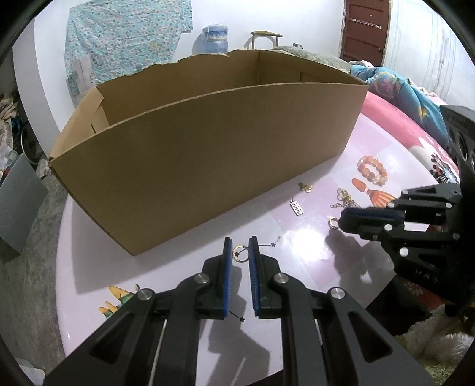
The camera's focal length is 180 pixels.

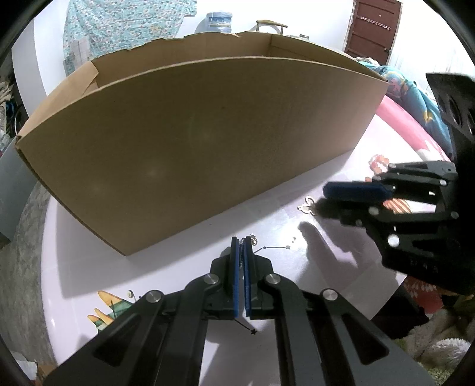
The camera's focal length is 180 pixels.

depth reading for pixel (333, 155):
18.6 cm
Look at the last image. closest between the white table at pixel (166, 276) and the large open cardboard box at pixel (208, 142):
the large open cardboard box
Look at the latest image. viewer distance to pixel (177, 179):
8.8 cm
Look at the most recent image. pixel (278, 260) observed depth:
12.8 cm
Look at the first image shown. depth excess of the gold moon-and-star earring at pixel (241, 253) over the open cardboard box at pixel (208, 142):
4.7 cm
